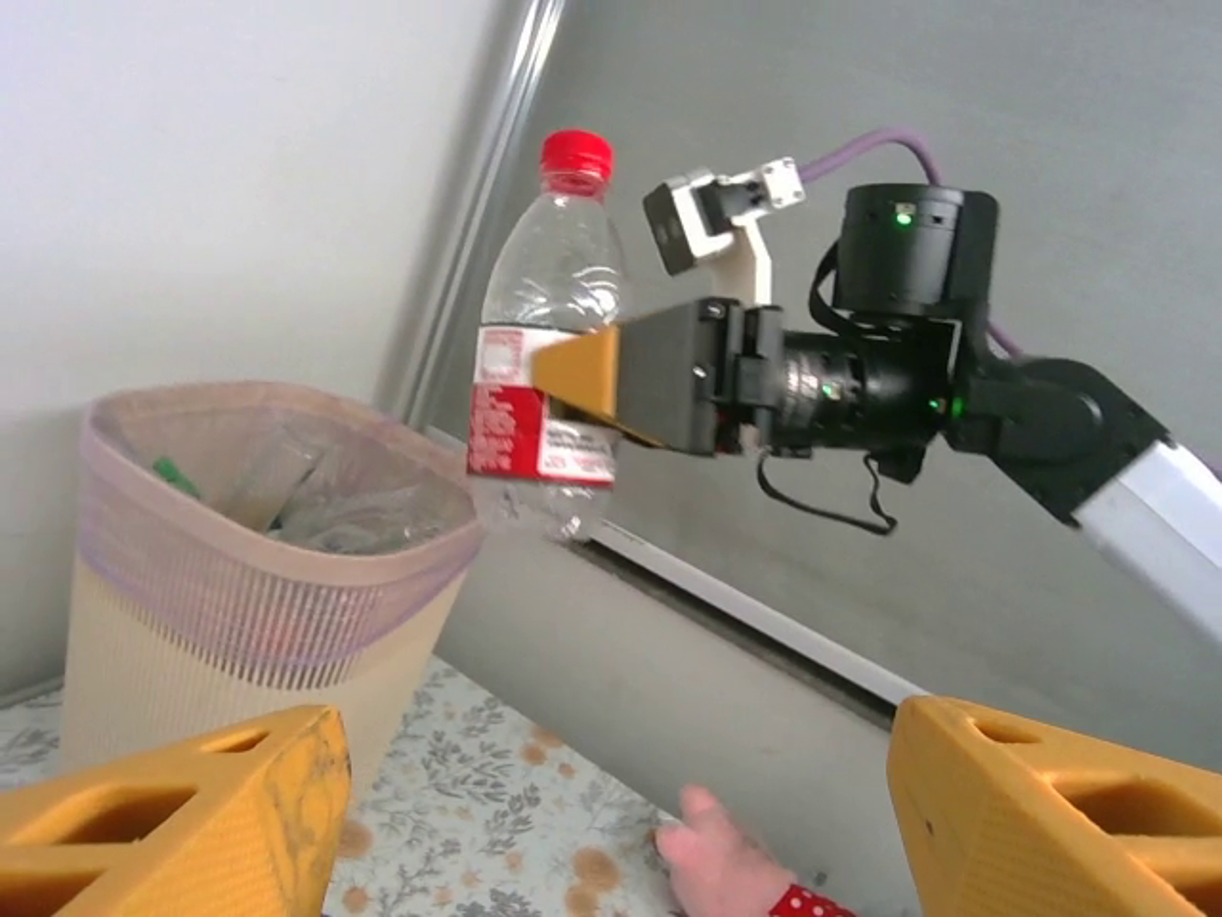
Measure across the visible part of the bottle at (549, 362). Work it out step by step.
Physical size ≈ 17.3 cm
Edge pixels: (533, 533), (572, 130)
Size in the image = sqrt((572 - 533)^2 + (533 - 130)^2) = 405 px
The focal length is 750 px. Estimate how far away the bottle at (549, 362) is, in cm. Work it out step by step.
Distance = focal length * physical size / size in the image = 750 * 17.3 / 405 = 32.0 cm
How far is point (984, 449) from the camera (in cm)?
33.0
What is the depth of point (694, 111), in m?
0.783
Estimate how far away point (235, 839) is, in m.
0.069
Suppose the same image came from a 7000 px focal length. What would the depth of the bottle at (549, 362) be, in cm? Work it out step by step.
Distance = focal length * physical size / size in the image = 7000 * 17.3 / 405 = 299.0 cm
